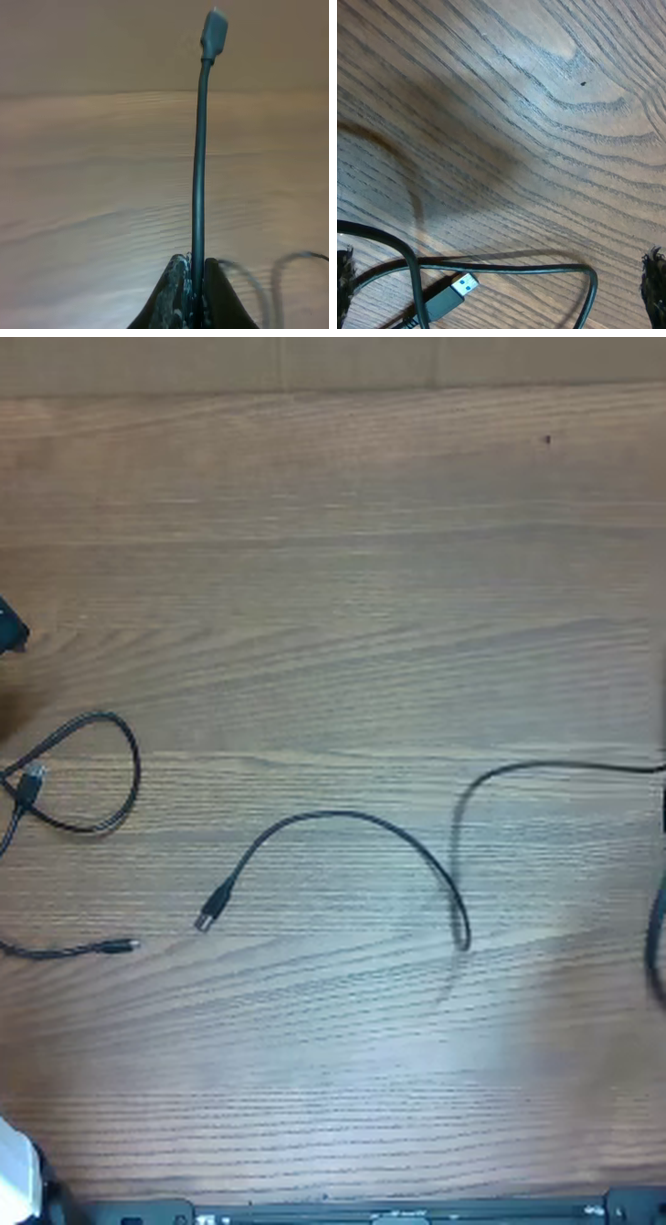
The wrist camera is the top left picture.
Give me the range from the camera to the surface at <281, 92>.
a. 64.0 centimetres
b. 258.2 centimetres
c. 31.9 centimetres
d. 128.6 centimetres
a
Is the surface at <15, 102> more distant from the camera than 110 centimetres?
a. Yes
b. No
b
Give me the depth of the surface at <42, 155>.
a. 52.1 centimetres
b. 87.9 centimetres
a
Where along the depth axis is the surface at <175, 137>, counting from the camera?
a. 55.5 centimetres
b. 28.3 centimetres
a
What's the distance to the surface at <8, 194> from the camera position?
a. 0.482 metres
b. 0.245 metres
a
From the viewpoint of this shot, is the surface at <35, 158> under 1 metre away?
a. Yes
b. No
a
